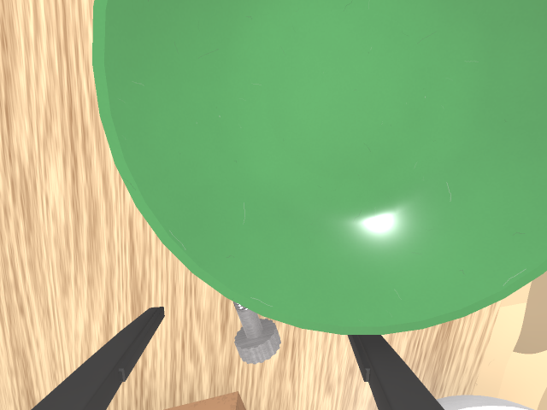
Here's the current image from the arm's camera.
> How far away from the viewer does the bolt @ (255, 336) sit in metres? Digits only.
0.132
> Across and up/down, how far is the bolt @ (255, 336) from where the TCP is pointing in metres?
right: 0.001, then down: 0.011
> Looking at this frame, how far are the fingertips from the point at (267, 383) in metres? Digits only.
0.050
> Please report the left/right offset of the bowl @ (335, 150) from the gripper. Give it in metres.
right: 0.033
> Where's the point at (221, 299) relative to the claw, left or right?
left
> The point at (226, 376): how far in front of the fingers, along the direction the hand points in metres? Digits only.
0.012
